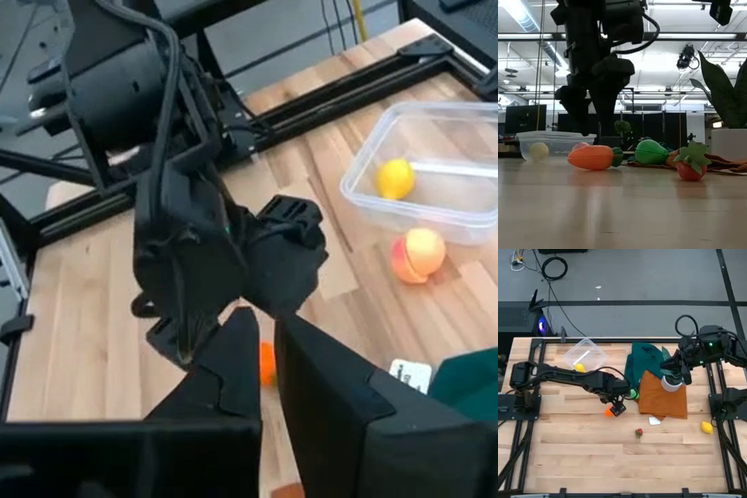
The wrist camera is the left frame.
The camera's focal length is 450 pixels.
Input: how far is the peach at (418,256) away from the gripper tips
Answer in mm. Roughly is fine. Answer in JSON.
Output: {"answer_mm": 389}
